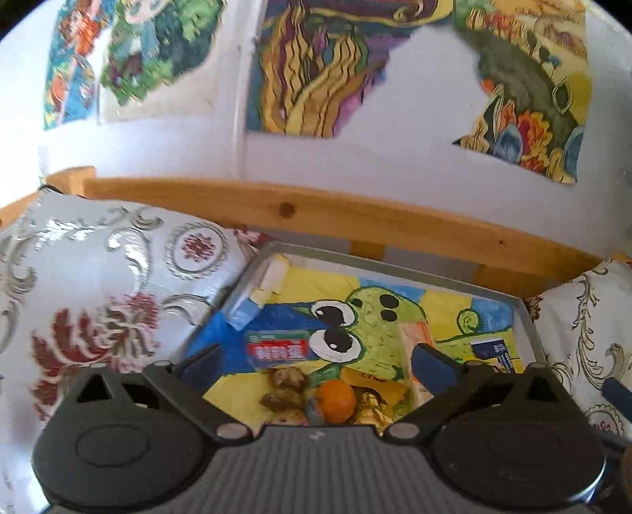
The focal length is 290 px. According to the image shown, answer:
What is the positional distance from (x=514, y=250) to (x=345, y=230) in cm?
23.9

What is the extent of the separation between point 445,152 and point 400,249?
15.7 cm

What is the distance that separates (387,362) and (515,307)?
0.215 m

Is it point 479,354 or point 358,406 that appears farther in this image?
point 479,354

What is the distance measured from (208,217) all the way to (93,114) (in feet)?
1.196

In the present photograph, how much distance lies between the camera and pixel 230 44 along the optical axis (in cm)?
31.3

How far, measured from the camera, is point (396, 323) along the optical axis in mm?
331

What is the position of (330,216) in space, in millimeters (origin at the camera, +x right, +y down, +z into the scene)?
(14, -73, 359)

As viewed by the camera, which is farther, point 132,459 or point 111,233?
point 111,233

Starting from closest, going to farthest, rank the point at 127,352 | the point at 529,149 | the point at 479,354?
the point at 127,352, the point at 479,354, the point at 529,149

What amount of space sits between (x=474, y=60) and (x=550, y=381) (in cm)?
42.4

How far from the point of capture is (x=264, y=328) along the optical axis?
303 millimetres

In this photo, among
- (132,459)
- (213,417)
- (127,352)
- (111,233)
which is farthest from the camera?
(111,233)

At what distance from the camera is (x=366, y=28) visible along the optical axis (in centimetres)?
28.9

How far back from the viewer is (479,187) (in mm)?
375

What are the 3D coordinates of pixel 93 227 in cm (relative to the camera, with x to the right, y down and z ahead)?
(-24.6, -5.2, 24.8)

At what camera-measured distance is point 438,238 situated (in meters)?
0.352

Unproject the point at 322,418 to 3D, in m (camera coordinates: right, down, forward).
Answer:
(0.003, 0.114, 0.214)

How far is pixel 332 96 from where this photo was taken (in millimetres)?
345

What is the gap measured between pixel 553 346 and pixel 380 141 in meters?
0.346

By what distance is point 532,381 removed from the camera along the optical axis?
7.0cm

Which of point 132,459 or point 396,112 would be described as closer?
point 132,459

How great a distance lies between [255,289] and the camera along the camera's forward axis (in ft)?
1.095
